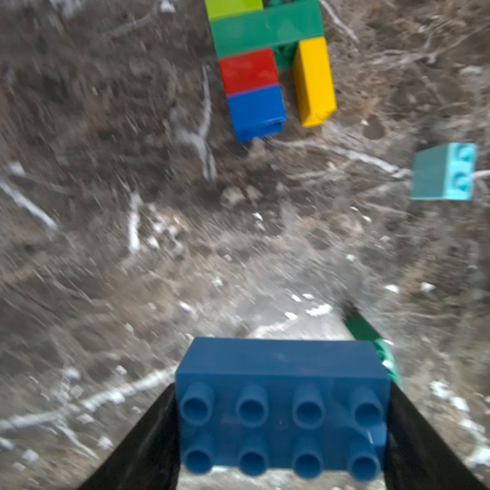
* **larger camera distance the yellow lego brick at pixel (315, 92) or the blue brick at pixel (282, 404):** The yellow lego brick
